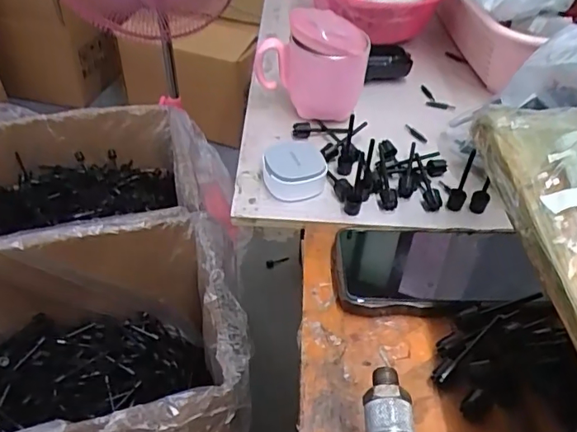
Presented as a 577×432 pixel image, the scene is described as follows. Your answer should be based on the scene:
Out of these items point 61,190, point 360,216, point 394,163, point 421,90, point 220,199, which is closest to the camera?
point 360,216

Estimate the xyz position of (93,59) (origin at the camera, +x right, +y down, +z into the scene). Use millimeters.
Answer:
(-642, -516, 1750)

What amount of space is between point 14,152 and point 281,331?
681 mm

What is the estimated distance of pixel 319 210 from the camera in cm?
46.5

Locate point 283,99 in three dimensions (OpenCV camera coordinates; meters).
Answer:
(-0.005, -0.127, 0.571)

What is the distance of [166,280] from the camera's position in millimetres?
846

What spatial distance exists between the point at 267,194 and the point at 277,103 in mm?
149

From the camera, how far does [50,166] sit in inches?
41.33

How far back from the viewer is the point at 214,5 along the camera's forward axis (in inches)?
42.93

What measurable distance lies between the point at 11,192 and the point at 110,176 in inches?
8.34

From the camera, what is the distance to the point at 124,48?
5.212 feet

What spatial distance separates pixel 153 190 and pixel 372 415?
0.852 meters

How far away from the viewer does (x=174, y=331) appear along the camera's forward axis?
3.184 feet

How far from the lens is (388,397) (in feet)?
0.845

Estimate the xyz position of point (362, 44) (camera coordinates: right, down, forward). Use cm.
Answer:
(7.1, -16.4, 50.0)

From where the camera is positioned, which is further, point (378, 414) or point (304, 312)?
point (304, 312)

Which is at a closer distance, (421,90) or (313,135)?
(313,135)

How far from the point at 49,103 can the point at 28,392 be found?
132.4 cm

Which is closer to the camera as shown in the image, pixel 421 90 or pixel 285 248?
pixel 421 90

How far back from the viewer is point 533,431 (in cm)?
31.4

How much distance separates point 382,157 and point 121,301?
56.9cm

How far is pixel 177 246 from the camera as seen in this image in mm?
820

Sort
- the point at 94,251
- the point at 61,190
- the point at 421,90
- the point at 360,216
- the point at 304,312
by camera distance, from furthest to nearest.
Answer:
1. the point at 61,190
2. the point at 94,251
3. the point at 421,90
4. the point at 360,216
5. the point at 304,312
